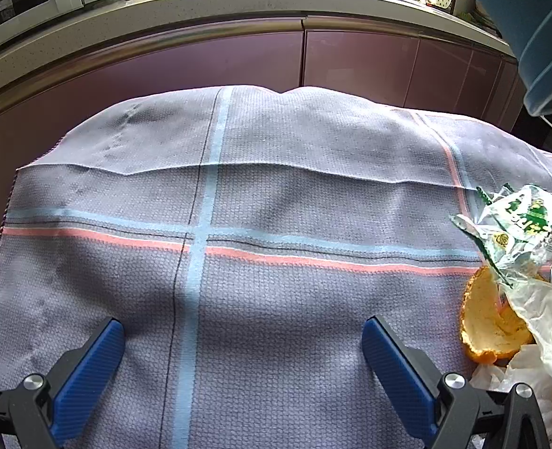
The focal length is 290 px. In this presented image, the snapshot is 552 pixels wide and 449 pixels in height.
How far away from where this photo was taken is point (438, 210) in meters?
0.16

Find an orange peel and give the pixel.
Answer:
(490, 316)

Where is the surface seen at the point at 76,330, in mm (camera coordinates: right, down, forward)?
(-84, 45, 96)

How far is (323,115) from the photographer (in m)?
0.19

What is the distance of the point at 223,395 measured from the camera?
0.09 m

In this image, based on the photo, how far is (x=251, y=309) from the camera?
0.11 meters

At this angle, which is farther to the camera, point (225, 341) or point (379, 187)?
point (379, 187)

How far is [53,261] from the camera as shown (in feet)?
0.37

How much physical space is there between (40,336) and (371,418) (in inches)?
5.69

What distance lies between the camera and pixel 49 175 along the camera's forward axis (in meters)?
0.13

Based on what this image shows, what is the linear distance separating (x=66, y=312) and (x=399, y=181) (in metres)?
0.19

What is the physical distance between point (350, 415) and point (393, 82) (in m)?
0.69

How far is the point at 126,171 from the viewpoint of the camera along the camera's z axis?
14.9cm

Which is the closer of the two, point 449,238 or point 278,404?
point 278,404

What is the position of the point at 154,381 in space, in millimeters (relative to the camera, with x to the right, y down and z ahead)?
(-44, 58, 89)

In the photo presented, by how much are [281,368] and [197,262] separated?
5.4cm

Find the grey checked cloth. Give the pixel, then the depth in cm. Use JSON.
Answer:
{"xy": [240, 197], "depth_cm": 14.3}

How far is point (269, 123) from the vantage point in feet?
0.58

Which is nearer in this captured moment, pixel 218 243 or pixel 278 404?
pixel 278 404
